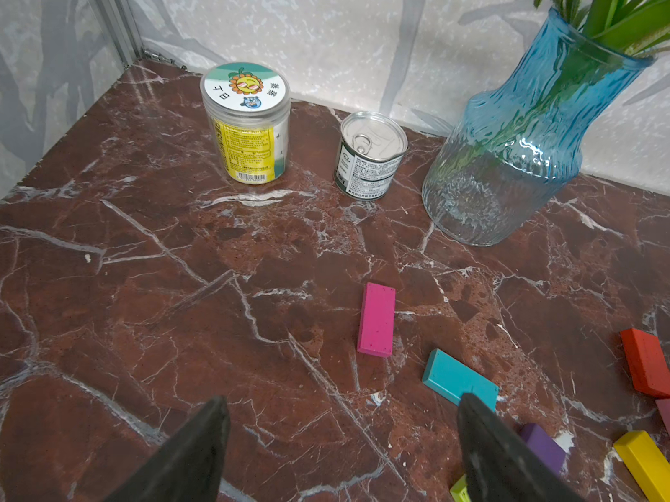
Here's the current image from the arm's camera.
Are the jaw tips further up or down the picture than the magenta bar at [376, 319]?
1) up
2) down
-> 2
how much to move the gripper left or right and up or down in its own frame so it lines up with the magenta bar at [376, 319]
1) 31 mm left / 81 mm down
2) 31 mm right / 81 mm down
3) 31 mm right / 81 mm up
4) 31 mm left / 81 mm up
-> 2
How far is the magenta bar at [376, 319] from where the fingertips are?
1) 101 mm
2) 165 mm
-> 2
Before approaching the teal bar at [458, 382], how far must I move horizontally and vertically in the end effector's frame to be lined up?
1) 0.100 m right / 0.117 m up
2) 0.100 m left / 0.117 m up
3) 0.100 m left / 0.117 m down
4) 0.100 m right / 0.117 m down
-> 4
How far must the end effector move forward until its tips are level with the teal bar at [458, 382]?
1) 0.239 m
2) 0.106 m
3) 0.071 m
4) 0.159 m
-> 2
